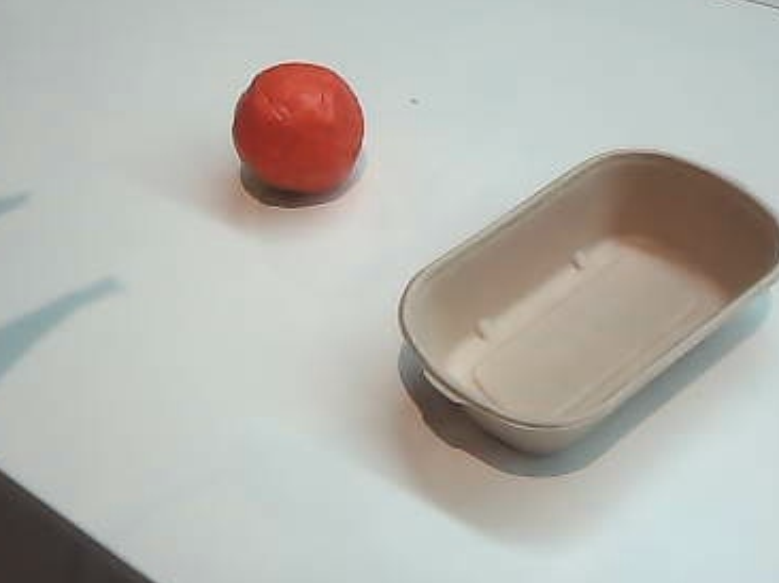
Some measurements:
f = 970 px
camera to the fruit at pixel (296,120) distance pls 525 millimetres
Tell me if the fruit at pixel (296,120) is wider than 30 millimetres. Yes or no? Yes
